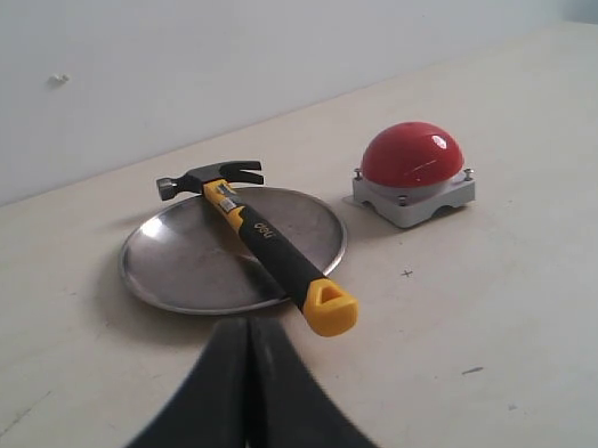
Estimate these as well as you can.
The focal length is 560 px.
Does the red button at (410, 155) appear somewhere other than left of the photo's centre?
A) yes
B) no
A
If I poke the red button at (410, 155) on its left side, will it slide toward the centre of the photo?
A) no
B) yes
A
